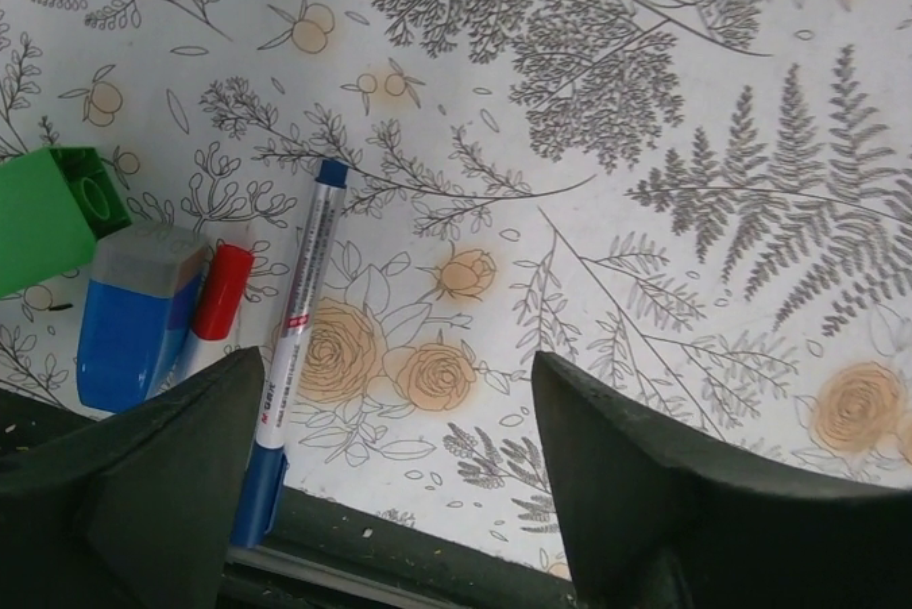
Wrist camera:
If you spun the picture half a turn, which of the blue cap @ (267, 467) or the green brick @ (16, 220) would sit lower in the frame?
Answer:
the green brick
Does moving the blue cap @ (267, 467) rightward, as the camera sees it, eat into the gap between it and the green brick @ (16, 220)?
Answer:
no
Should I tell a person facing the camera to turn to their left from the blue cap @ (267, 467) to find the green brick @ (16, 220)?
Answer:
no
